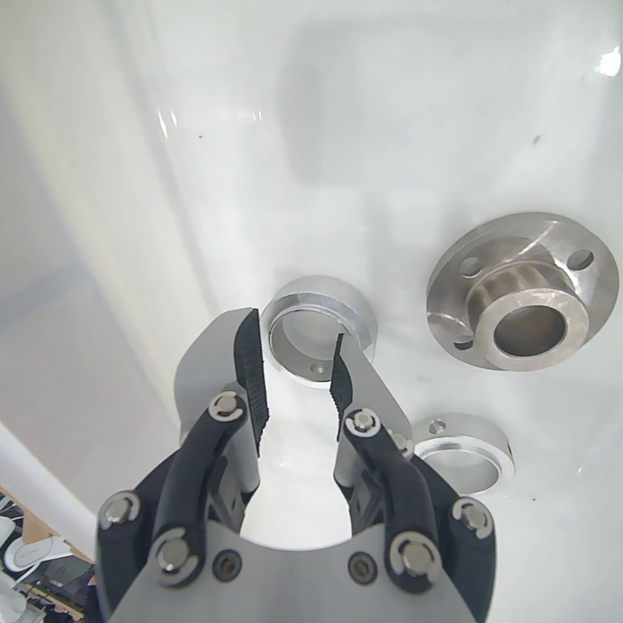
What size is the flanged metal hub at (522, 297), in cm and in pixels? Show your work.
Actual span ≈ 4.8 cm
Opposite edges: (522, 213), (522, 370)
Span in the image = 370 - 213 = 157 px
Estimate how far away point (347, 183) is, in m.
0.10
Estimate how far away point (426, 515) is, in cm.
6.6
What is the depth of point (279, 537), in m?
0.29
